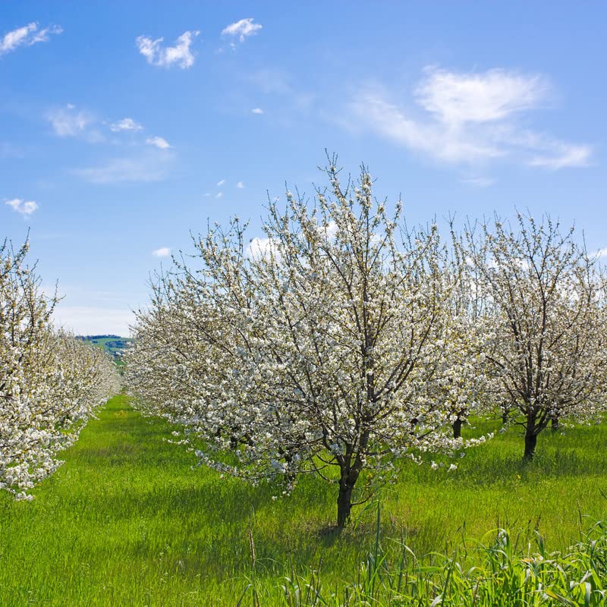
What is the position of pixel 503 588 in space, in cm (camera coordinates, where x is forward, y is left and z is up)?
(434, -175, -249)

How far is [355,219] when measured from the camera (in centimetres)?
848

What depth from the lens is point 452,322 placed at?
30.1 feet

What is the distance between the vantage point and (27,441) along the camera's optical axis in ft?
29.7

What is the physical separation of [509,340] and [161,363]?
12.1 m

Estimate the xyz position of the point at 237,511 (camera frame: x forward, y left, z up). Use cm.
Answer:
(1023, 135, -427)

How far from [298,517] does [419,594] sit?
5796 millimetres

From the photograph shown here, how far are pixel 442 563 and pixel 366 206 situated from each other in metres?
5.38

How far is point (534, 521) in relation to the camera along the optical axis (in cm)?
921

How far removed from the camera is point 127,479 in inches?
535

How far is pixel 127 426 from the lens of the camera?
2872cm

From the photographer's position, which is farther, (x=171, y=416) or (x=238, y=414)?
(x=171, y=416)

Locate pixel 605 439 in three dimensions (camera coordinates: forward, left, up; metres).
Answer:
(19.23, -11.67, -5.27)

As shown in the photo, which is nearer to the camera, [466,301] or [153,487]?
[153,487]

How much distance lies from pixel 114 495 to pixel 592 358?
14.1 meters

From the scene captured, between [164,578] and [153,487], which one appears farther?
[153,487]

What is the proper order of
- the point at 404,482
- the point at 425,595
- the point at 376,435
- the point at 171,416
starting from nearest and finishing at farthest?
the point at 425,595
the point at 376,435
the point at 404,482
the point at 171,416

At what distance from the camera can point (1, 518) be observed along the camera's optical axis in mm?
9750

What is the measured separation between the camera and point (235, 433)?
989 cm

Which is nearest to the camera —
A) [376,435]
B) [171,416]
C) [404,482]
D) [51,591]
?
[51,591]

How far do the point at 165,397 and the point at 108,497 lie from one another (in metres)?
10.4

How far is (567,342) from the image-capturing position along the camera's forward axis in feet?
46.3

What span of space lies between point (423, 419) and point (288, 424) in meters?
2.27
